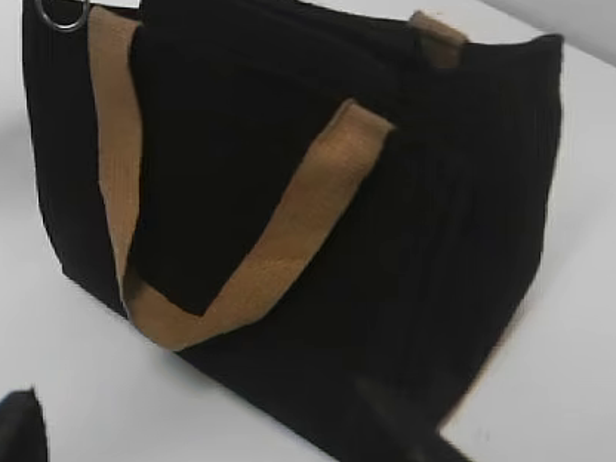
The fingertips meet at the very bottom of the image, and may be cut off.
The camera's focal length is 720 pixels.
- Hey, is the hand aimed at the bag at x=230, y=145 to within about 4 centimetres? Return JSON.
- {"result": true}
- how far do I still have to push forward to be even with the bag at x=230, y=145
I need it in cm. Return JSON.
- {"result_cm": 22.7}
